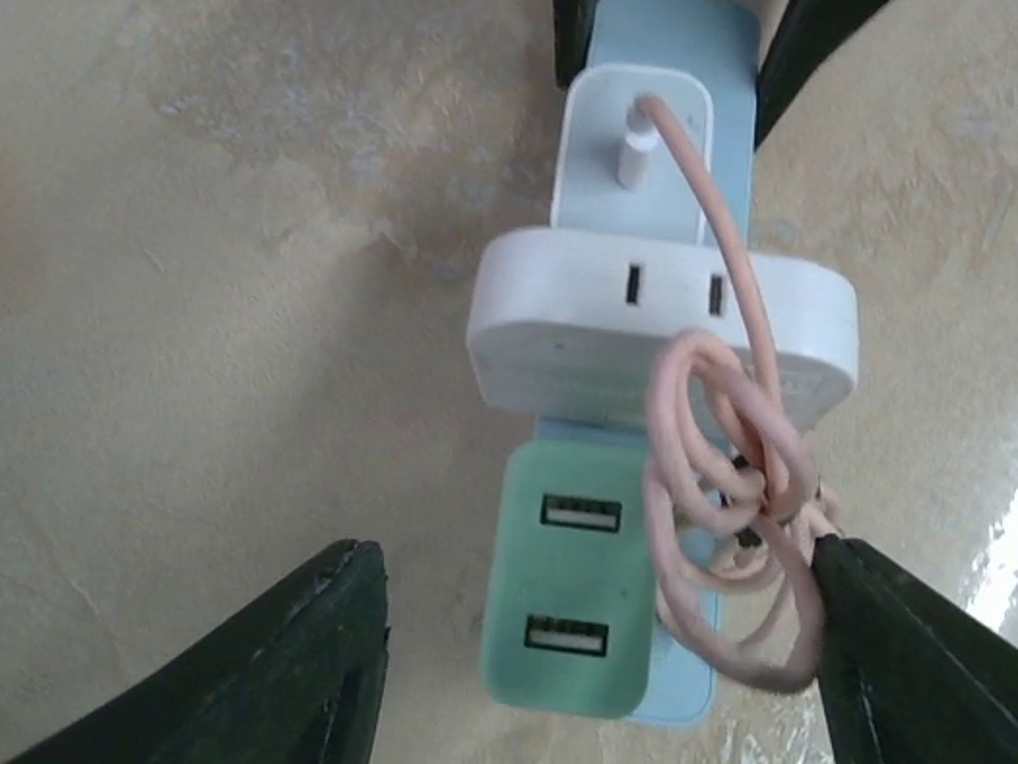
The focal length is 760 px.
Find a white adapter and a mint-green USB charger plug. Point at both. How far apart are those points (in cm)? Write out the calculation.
White adapter: pixel (574, 311), depth ≈ 11.2 cm
Mint-green USB charger plug: pixel (571, 596), depth ≈ 11.1 cm
Difference across the image ≈ 4.2 cm
Depth difference = 11.2 − 11.1 = 0.1 cm
Straight-line distance = √(difference across the image² + depth difference²) = √(4.2² + 0.1²) = 4.2 cm
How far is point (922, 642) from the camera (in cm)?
6.9
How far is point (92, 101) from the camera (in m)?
0.215
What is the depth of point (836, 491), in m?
0.190
